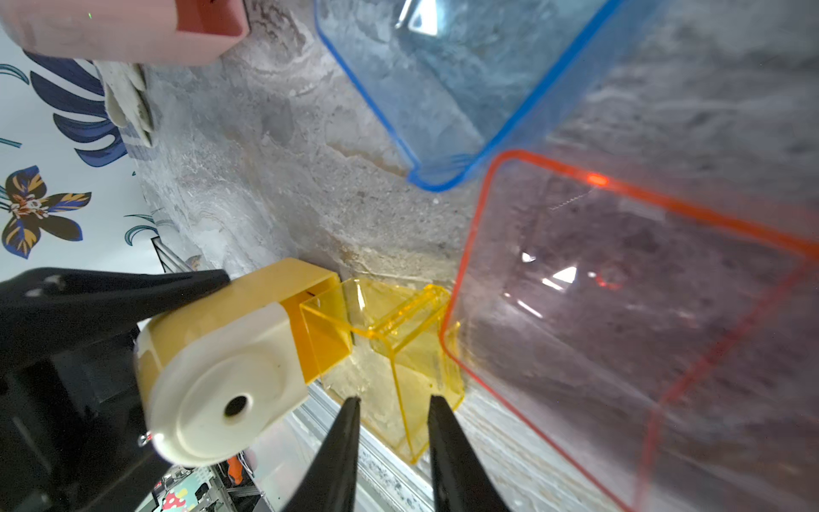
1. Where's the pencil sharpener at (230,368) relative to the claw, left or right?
left
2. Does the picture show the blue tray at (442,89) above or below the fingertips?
Above
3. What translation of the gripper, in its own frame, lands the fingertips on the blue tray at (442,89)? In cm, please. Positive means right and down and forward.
[1, -9, 3]
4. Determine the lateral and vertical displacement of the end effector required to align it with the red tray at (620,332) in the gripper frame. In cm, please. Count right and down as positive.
[6, -4]
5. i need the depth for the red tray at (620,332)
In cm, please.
7
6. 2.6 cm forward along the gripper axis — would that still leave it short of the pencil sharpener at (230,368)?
No
